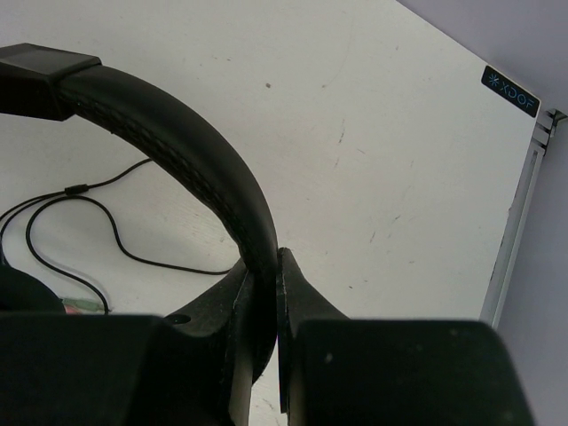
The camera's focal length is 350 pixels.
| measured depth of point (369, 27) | 47.5 cm |
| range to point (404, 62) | 48.3 cm |
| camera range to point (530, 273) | 49.9 cm |
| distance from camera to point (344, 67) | 45.8 cm |
